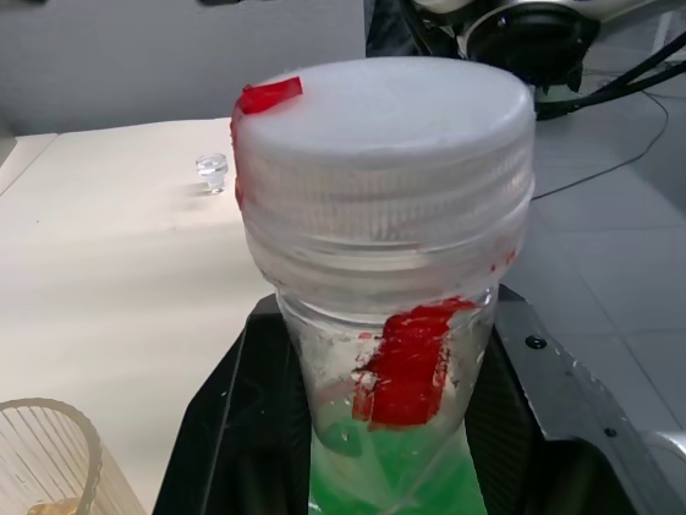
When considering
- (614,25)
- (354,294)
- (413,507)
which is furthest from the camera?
(614,25)

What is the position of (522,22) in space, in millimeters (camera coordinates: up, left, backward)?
(121, -93, -249)

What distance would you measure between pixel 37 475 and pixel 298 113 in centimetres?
17.2

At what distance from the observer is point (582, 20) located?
0.250 meters

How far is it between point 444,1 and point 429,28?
1.9cm

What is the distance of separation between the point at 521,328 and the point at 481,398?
1.2cm

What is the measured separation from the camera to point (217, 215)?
403mm

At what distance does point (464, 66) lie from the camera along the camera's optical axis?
7.0 cm

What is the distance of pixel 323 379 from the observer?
6.7 cm

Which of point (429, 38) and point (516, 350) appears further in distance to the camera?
point (429, 38)

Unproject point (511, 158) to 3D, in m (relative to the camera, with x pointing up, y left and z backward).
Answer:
(0.011, -0.019, -0.055)

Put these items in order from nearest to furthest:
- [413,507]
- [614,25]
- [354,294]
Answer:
[354,294]
[413,507]
[614,25]

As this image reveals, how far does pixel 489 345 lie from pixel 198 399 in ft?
0.131

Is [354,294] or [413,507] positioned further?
[413,507]

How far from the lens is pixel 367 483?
7.9 cm

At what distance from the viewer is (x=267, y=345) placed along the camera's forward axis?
0.219 ft

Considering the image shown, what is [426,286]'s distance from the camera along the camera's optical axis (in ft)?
0.187

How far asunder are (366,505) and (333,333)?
0.039 metres

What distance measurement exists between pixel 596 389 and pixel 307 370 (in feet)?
0.122

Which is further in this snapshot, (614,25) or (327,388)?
(614,25)

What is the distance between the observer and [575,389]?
2.39 inches

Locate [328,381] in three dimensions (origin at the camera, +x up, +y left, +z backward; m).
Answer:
(-0.017, 0.002, -0.067)

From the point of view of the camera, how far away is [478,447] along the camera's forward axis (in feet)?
0.234
